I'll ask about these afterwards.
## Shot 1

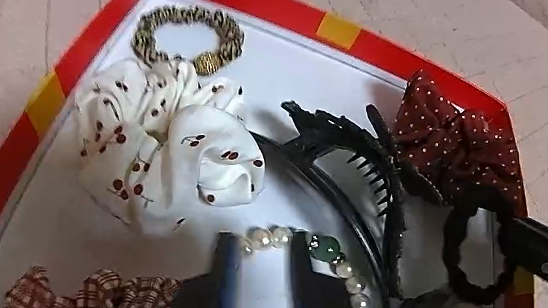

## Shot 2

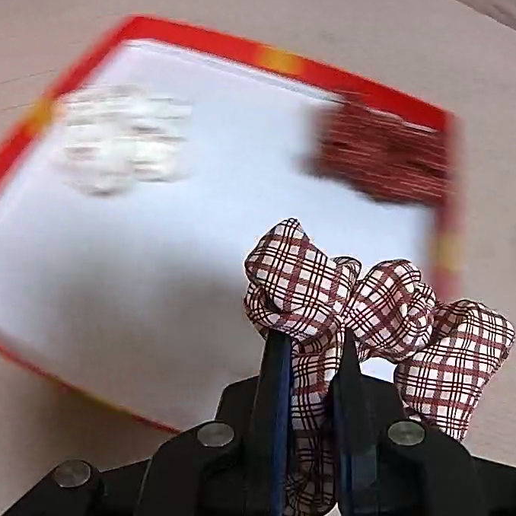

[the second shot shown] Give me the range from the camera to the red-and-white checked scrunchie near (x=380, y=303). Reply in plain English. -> Looking through the camera, the red-and-white checked scrunchie near (x=380, y=303) is about 0.118 m away.
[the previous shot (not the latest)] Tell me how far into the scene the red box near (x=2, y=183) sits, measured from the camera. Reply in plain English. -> The red box near (x=2, y=183) is at a depth of 0.139 m.
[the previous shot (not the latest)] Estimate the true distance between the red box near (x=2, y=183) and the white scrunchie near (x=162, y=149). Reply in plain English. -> Between the red box near (x=2, y=183) and the white scrunchie near (x=162, y=149), the distance is 0.074 m.
